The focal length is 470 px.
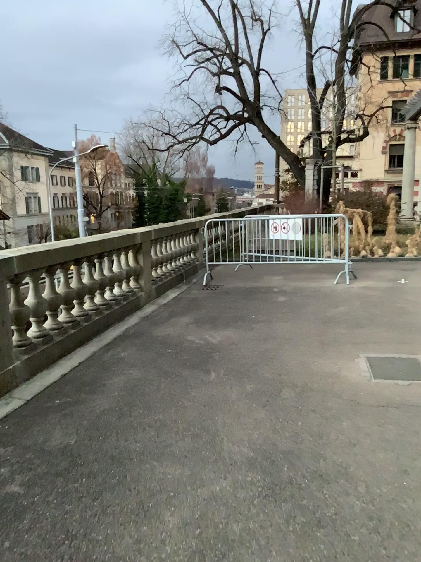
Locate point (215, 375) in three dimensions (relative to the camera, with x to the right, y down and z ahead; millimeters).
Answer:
(44, 840, 3891)

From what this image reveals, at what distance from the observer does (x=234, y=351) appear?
4477mm

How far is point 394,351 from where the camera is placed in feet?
13.9

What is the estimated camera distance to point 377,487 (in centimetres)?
230

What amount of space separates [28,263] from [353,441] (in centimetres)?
290

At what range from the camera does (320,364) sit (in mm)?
4004

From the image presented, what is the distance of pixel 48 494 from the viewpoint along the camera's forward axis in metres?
2.38

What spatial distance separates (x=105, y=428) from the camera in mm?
3039

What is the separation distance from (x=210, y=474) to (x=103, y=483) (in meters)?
0.57

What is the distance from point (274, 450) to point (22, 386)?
7.14 feet

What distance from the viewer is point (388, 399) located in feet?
10.7

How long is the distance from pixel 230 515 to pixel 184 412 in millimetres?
1111

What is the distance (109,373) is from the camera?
402 cm

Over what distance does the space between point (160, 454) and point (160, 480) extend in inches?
10.1

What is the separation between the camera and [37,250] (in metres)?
4.20

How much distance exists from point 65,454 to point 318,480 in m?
1.44

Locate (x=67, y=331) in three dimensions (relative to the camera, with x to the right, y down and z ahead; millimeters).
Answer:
(-1434, 573, 4715)

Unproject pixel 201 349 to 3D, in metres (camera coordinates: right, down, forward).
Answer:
(-0.08, 0.73, 4.59)
